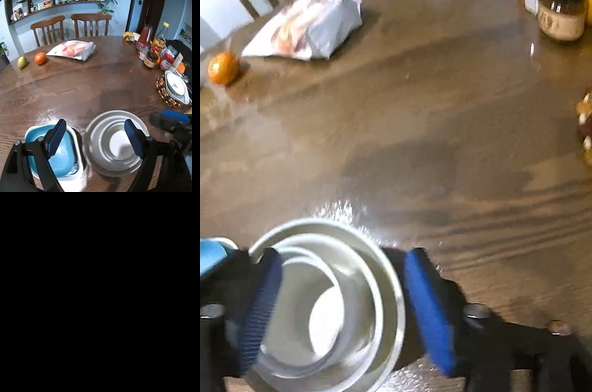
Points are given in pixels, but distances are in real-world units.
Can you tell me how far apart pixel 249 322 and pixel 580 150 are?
0.271 metres

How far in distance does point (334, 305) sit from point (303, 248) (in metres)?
0.066

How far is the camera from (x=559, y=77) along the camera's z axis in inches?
10.28

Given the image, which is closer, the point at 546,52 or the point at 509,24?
the point at 546,52

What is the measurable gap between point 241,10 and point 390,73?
4.539 ft

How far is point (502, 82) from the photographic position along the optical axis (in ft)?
0.913

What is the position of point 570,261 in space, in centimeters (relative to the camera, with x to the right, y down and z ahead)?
(13.7, 5.2, 19.9)

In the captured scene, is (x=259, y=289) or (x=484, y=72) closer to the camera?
(x=259, y=289)

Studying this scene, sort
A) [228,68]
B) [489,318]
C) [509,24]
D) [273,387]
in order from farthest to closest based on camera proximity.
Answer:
[228,68] > [509,24] > [273,387] > [489,318]

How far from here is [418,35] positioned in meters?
0.342

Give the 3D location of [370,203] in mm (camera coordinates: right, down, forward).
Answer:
(-23, 7, 267)

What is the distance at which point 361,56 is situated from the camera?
0.356 metres

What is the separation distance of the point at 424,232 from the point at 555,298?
12.0 centimetres

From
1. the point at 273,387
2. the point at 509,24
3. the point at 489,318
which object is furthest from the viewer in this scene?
the point at 509,24

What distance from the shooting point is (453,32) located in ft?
1.072

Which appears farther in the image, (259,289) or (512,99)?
(512,99)

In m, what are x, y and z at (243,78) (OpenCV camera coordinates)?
(-0.254, -0.200, 0.427)

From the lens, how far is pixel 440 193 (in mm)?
252

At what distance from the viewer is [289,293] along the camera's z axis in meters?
0.210

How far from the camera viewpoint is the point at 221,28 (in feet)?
3.946

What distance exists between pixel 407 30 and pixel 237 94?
28.9 centimetres

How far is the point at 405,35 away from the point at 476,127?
17.5 cm

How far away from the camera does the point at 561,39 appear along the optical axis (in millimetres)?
264
